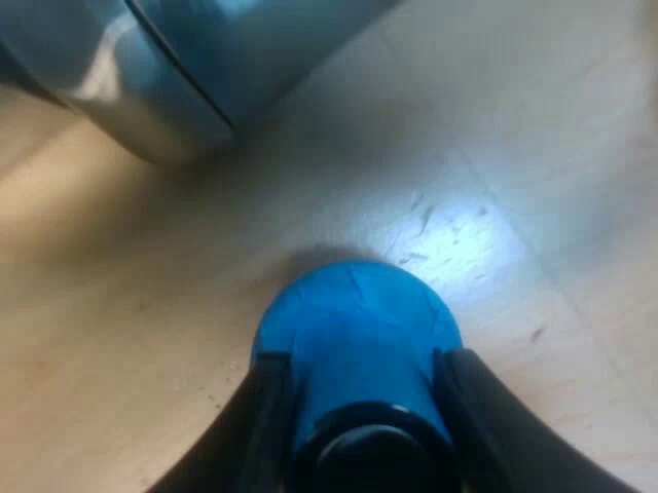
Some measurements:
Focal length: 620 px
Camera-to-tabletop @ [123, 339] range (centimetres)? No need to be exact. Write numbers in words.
seventeen centimetres
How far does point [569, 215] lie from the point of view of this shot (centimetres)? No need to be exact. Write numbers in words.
seventeen centimetres
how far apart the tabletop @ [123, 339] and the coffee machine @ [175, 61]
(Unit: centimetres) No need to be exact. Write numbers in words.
nine centimetres
